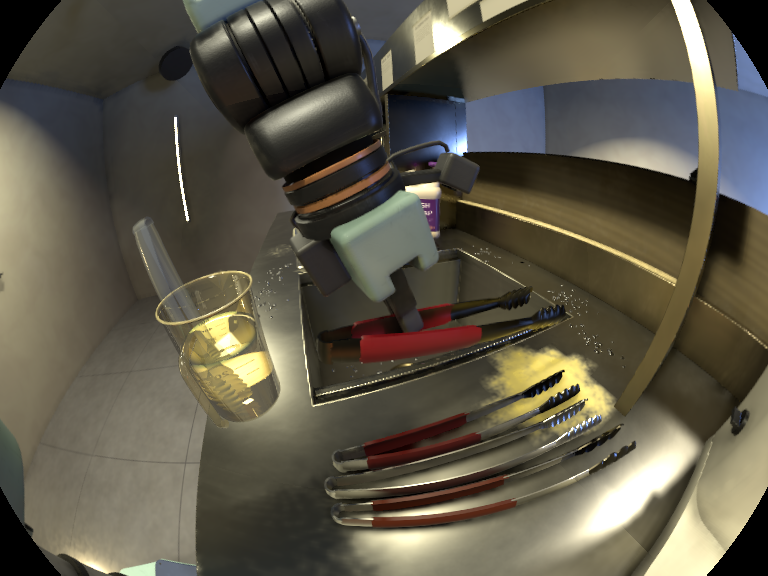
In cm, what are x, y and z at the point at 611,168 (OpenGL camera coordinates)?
(47.2, 24.8, -35.3)

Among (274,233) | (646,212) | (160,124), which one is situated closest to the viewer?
(646,212)

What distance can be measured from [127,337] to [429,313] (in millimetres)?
2920

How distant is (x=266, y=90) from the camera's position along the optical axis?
0.085 m

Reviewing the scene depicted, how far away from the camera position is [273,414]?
256 millimetres

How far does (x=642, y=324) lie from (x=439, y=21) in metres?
0.814

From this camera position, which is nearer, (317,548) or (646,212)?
(317,548)

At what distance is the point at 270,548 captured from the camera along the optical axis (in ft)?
0.394

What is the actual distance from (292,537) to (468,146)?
3726 mm

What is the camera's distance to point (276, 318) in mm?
443

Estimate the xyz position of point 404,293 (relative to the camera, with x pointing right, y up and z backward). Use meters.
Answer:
(0.014, -0.004, -0.184)

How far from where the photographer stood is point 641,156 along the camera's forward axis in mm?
1820

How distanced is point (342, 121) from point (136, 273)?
12.341 feet

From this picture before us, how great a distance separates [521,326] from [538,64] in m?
0.549

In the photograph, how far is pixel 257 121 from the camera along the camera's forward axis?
3.74 inches

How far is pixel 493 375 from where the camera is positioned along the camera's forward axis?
0.977 feet

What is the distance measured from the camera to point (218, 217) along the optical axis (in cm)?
241.5

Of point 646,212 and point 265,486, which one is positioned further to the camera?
point 646,212

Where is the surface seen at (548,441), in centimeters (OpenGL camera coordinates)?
(17.0, -15.9, -19.9)

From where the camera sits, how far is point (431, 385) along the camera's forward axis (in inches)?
11.58

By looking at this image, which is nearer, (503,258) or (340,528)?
(340,528)

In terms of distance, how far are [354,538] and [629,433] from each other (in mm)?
310

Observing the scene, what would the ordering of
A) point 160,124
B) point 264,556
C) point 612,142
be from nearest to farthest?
point 264,556 → point 160,124 → point 612,142
